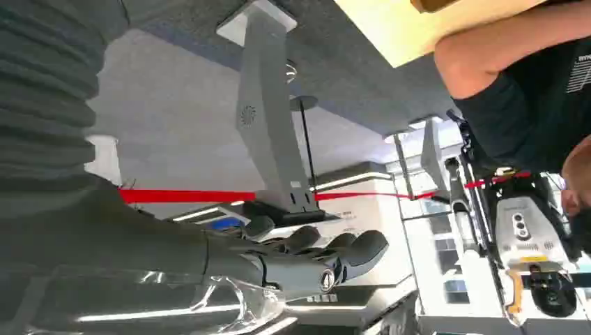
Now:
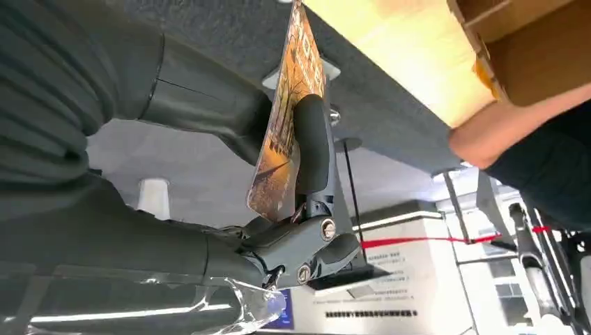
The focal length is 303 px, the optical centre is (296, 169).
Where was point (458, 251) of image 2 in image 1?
[404, 208]
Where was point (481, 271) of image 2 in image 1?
[422, 226]
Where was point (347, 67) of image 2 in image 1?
[303, 18]
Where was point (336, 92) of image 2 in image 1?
[292, 45]
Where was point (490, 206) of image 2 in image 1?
[432, 165]
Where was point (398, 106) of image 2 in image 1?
[353, 64]
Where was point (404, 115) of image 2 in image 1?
[358, 74]
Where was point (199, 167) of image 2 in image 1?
[151, 123]
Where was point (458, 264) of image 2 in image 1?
[403, 220]
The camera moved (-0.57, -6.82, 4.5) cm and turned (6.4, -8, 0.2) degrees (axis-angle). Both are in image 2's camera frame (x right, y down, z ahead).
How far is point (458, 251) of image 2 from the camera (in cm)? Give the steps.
In image 1: (404, 208)
Lens distortion: small
With the camera's turn undone = (404, 208) rotated by (-6.4, 8, -0.2) degrees = (458, 246)
Parallax in y = 246 - 251 = -5 px, too small to triangulate
Depth by eye: about 550.5 cm
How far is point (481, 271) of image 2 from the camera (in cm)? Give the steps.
In image 1: (422, 226)
Lens distortion: small
With the camera's turn undone = (422, 226) rotated by (-6.4, 8, -0.2) degrees = (480, 267)
Parallax in y = 267 - 271 = -4 px, too small to triangulate
Depth by eye: about 521.4 cm
